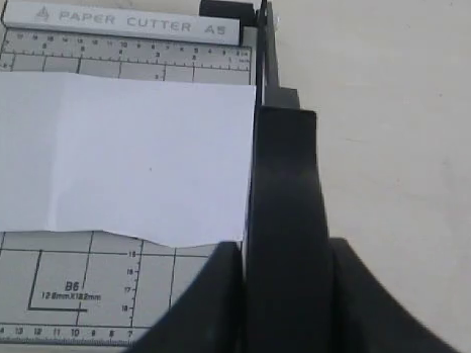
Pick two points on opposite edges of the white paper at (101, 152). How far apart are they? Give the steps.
Real size ≈ 10.2 cm
Endpoints: (97, 230), (106, 78)
Size in pixels = √((106 − 97)² + (230 − 78)²) = 152 px
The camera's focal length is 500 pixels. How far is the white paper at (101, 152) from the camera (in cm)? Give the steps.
Distance = focal length × real size / size in pixels = 500 × 10.2 / 152 = 33.6 cm
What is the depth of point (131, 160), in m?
0.32
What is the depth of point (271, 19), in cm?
35.6
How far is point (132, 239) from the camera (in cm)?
30.0
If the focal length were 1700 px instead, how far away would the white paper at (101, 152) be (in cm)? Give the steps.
Distance = focal length × real size / size in pixels = 1700 × 10.2 / 152 = 114.1 cm
